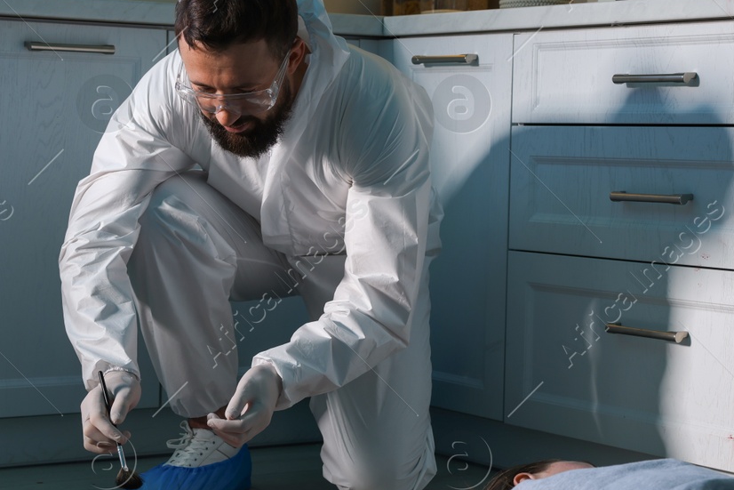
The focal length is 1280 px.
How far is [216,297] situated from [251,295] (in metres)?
0.15

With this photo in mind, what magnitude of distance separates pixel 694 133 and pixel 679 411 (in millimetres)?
459

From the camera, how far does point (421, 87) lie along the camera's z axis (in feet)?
8.29

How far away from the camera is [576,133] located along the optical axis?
7.59 ft

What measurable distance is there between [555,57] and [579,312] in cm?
46

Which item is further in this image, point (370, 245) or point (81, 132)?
point (81, 132)

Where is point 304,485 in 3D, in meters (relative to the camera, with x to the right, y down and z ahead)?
(-0.11, 0.44, 2.31)

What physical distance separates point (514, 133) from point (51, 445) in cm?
106

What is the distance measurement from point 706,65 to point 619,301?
422mm

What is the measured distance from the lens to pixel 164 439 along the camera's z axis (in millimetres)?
2508

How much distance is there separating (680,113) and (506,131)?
38cm

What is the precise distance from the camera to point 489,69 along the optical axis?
2.47 meters

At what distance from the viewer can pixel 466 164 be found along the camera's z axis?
2.51 meters

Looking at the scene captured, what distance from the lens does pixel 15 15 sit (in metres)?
2.30

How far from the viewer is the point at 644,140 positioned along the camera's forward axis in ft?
7.23

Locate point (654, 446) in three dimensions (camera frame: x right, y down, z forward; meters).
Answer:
(0.48, 0.34, 2.20)

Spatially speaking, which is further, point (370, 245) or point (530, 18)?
point (530, 18)

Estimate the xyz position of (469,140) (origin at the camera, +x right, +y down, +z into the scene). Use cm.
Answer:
(20, -20, 251)

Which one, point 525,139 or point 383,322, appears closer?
point 383,322

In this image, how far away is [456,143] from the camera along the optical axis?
2.53 meters

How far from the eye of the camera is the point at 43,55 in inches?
92.1
